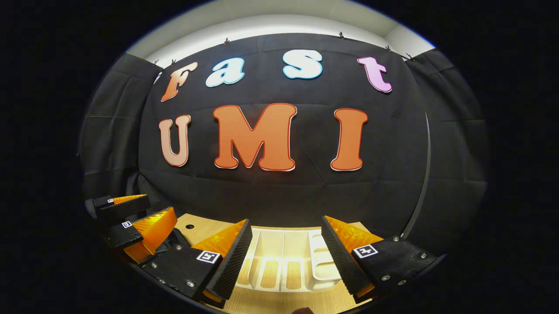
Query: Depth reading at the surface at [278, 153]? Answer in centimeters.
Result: 57.7 cm
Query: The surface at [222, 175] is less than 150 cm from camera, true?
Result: yep
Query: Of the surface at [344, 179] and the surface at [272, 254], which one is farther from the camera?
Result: the surface at [344, 179]
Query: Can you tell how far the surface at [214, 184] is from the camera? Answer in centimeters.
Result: 64.8 cm
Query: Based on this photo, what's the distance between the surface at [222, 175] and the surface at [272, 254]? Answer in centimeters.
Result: 45.8 cm
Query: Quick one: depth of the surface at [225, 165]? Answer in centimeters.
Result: 61.0 cm
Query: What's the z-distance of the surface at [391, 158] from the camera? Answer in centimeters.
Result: 56.0 cm
